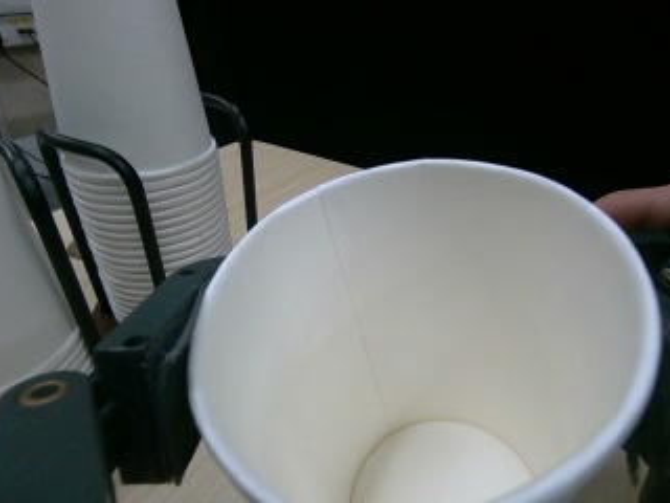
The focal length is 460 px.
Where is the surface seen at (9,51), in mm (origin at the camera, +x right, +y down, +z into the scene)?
(-971, -598, 1397)

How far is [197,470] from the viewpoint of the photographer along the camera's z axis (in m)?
0.208

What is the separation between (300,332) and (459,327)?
3.8 cm

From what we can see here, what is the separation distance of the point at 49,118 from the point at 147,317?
179.2 centimetres

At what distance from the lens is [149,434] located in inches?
2.72

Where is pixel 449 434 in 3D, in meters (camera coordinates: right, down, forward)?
(0.032, 0.052, 0.127)

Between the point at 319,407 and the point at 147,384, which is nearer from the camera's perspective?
the point at 147,384

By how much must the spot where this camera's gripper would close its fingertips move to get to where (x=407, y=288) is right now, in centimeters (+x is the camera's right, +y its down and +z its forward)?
(0.1, 0.1, -0.9)

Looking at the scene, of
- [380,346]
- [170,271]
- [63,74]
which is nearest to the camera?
[380,346]

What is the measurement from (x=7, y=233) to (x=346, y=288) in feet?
0.461

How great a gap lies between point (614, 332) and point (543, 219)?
0.076ft

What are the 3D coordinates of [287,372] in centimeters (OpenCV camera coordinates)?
(-1.0, 2.5, 9.5)

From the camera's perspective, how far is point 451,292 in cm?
10.1

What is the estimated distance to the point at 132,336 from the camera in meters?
0.069

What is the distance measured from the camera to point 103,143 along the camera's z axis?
8.05 inches

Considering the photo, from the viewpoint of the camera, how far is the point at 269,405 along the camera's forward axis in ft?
0.288

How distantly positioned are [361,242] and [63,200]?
0.205 metres

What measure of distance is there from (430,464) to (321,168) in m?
0.400

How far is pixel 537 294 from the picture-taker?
0.088m

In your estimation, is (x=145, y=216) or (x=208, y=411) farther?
(x=145, y=216)

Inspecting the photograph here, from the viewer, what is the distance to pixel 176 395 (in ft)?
0.237

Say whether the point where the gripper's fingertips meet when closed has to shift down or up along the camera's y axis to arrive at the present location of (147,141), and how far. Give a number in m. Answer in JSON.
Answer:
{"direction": "up", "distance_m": 0.057}

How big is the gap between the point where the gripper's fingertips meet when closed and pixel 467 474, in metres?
0.053

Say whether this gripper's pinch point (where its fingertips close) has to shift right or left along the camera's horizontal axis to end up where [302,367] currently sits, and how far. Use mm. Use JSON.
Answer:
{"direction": "left", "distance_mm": 22}

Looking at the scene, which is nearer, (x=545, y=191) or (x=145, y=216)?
(x=545, y=191)

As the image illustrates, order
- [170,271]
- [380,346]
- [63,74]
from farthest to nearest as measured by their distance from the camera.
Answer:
1. [170,271]
2. [63,74]
3. [380,346]

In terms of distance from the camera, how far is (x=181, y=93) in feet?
0.701
